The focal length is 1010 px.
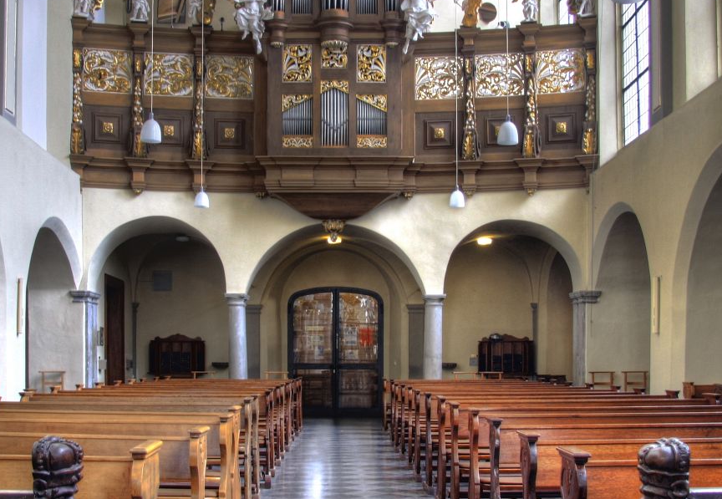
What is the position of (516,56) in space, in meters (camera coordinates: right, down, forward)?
(2.81, -3.49, 18.30)

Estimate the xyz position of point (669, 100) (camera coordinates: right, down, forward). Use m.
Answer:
(4.16, -2.01, 13.72)

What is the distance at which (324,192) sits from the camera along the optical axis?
708 inches

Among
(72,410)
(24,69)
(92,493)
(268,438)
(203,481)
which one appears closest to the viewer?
(92,493)

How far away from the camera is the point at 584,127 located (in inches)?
709

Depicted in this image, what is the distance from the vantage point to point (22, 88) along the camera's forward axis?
15111 millimetres

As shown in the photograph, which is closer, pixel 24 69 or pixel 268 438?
pixel 268 438

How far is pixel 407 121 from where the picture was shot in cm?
1821

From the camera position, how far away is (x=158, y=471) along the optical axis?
4.91 meters

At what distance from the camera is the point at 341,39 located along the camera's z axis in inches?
705

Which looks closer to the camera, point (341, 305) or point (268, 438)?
point (268, 438)

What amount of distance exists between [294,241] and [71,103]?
5612mm

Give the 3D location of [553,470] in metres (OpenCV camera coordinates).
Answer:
(1.07, 1.23, 5.68)

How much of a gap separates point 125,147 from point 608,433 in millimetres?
13117

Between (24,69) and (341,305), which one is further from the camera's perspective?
(341,305)

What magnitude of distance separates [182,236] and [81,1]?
6.00 m

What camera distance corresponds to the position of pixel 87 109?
17.8m

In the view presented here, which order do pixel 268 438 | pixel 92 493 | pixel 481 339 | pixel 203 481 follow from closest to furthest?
pixel 92 493 < pixel 203 481 < pixel 268 438 < pixel 481 339

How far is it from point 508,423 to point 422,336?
50.0ft

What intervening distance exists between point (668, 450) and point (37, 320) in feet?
52.5

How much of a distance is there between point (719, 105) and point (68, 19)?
11.0 metres

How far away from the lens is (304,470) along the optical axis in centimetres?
1232

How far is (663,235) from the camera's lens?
1376 cm
